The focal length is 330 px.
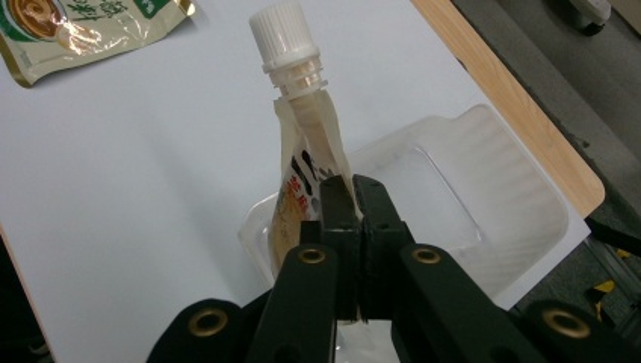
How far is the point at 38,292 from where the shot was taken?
246 mm

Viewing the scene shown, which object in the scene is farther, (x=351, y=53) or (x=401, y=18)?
(x=401, y=18)

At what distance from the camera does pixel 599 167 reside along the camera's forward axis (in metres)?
1.230

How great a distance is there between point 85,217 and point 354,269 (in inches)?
10.94

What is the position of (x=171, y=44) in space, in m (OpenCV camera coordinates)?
(-0.155, -0.143, 0.342)

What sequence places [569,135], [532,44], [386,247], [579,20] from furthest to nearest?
[579,20] → [532,44] → [569,135] → [386,247]

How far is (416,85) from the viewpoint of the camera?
39.0 cm

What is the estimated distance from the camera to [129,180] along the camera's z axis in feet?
0.941

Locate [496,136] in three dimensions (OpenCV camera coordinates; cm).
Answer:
(15.6, -3.9, 28.9)

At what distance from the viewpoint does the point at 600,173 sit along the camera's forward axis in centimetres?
122.0

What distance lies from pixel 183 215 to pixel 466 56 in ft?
1.360

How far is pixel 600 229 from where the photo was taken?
108.1cm

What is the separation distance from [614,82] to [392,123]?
1615 millimetres

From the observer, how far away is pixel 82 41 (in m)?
0.314

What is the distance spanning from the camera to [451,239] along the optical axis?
33.0 cm

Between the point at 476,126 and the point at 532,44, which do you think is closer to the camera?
the point at 476,126

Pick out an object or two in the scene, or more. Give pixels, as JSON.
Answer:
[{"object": "white cap", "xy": [283, 35]}]
